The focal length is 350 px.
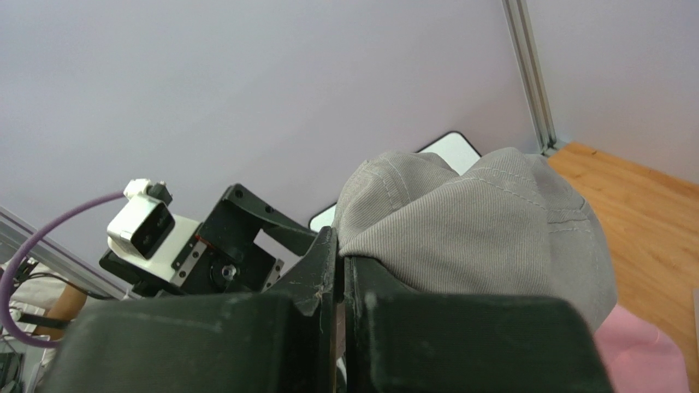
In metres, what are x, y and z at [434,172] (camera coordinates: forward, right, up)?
(0.132, 0.033, 0.008)

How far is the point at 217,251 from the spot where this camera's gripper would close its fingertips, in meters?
0.210

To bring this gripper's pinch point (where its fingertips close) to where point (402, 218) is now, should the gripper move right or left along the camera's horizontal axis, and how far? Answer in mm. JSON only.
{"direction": "right", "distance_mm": 19}

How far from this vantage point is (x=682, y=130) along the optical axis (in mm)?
594

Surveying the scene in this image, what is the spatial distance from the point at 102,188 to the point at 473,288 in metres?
0.726

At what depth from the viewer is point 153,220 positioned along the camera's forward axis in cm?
27.7

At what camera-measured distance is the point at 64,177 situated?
619 millimetres

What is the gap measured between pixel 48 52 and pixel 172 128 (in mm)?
199

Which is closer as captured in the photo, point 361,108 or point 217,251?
point 217,251

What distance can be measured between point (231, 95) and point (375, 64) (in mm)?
288

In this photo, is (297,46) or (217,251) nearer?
(217,251)

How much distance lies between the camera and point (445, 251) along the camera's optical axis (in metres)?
0.115

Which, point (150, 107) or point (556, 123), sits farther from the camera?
point (556, 123)

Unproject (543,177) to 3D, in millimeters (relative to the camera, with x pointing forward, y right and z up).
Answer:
(139, 79, 7)

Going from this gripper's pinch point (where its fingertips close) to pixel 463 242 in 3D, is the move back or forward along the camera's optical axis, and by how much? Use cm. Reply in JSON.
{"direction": "back", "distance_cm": 3.3}

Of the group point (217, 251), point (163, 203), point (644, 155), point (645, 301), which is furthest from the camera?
point (644, 155)

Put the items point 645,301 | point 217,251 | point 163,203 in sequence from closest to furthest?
point 163,203 → point 217,251 → point 645,301

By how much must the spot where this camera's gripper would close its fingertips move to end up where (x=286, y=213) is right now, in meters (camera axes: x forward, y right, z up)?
(0.644, -0.130, -0.023)

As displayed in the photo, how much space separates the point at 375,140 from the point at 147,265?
577mm

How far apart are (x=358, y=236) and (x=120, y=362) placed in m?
0.088

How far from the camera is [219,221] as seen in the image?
322 mm

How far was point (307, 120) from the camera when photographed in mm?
711

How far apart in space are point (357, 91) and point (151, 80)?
0.376m

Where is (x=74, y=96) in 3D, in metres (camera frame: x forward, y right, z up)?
(0.569, -0.442, 0.161)

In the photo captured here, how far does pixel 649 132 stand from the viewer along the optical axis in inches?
25.69

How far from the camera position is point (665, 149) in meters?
0.644

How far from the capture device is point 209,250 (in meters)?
0.317
